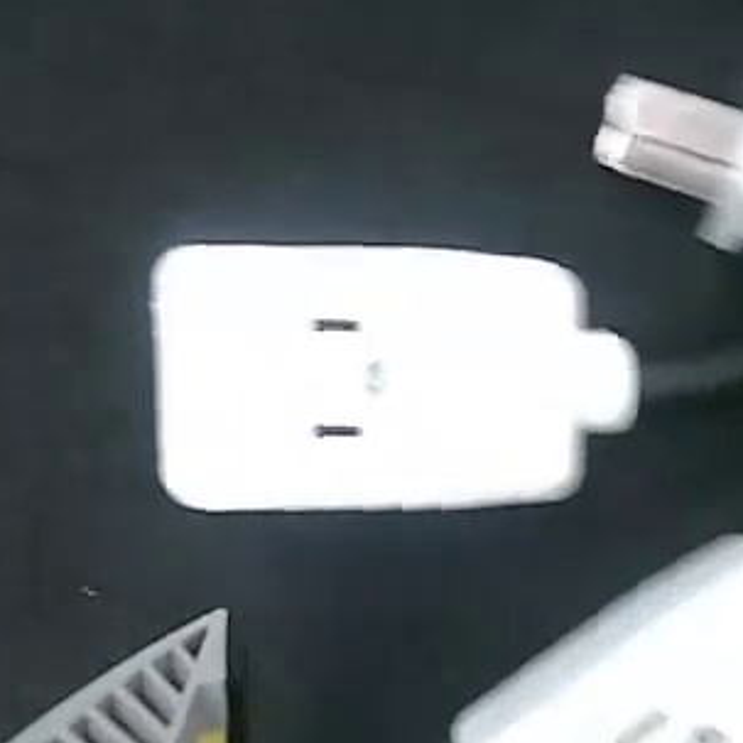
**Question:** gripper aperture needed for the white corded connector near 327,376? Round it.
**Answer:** Edge to edge, the white corded connector near 327,376 spans 3 cm.

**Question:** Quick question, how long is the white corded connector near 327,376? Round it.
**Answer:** Lengthwise, the white corded connector near 327,376 comes in at around 6 cm.

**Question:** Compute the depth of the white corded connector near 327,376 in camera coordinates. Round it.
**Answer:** The scene depth at the white corded connector near 327,376 is 12 cm.

